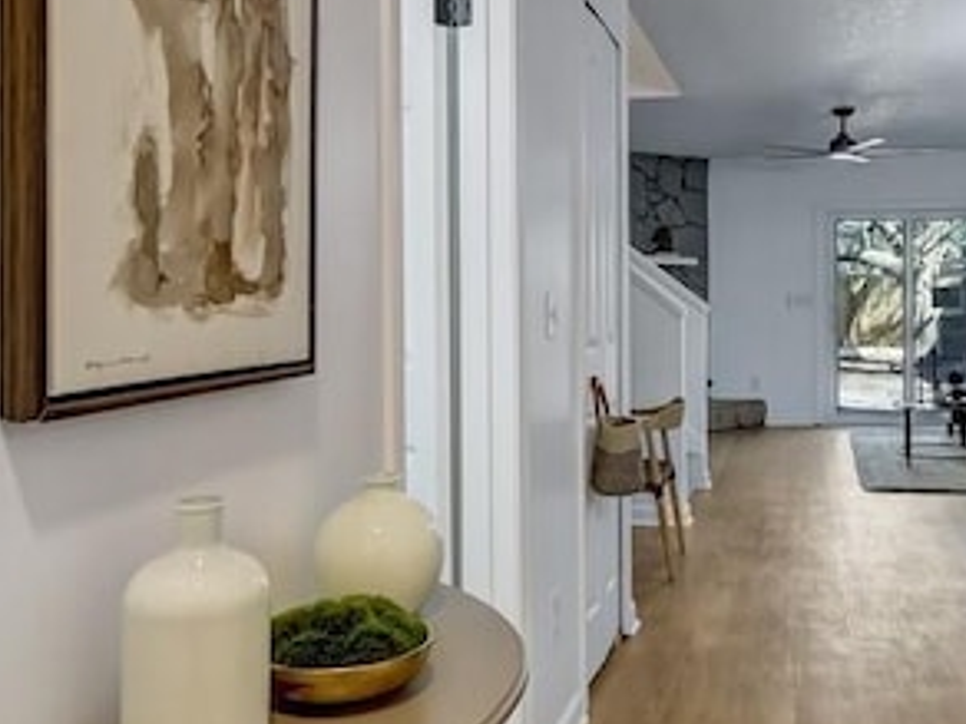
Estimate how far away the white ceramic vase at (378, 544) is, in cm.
133.9
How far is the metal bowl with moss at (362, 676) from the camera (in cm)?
111.1
